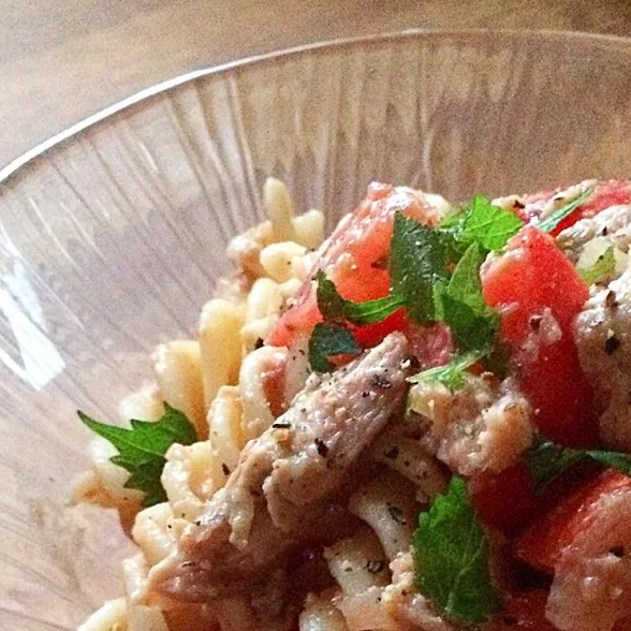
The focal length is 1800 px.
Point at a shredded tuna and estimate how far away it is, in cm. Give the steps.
Position in the image: (287, 481)
Opposite edges: (160, 601), (407, 348)
Size in pixels = sqrt((407 - 160)^2 + (601 - 348)^2) = 354 px
Real size: about 4.2 cm
Distance = focal length * real size / size in pixels = 1800 * 4.2 / 354 = 21.4 cm
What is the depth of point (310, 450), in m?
0.21
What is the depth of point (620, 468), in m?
0.20
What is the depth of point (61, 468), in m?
0.27
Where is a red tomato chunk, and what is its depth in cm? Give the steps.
Position in the image: (543, 332)
Opposite edges: (519, 233), (573, 445)
Size in pixels = sqrt((573 - 519)^2 + (445 - 233)^2) = 219 px
Real size: about 2.6 cm
Distance = focal length * real size / size in pixels = 1800 * 2.6 / 219 = 21.4 cm
